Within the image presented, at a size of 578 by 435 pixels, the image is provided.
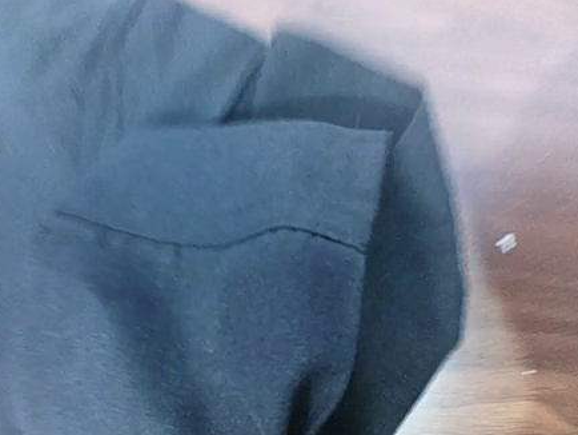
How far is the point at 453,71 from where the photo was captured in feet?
0.65

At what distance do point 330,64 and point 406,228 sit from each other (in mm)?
84

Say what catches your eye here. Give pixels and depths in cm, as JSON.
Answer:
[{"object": "sleeve", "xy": [228, 259], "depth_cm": 17.9}]

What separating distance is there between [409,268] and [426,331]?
0.95 inches

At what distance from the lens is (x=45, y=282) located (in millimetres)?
184

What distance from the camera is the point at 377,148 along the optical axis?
0.573 ft

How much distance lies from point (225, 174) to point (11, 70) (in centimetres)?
16.1

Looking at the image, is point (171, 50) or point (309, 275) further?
point (171, 50)

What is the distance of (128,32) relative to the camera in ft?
0.73

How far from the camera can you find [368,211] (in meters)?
0.17

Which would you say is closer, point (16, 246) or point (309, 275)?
point (309, 275)

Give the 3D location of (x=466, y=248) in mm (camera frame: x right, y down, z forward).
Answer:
(72, 12, 174)

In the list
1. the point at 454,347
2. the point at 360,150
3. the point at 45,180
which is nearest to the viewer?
the point at 454,347

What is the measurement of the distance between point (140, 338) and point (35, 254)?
0.231ft

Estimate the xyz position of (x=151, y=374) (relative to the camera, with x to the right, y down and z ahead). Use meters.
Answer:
(-0.054, 0.061, 0.164)

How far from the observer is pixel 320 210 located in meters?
0.17

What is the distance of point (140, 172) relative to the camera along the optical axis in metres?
0.19

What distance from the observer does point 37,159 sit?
0.20 m
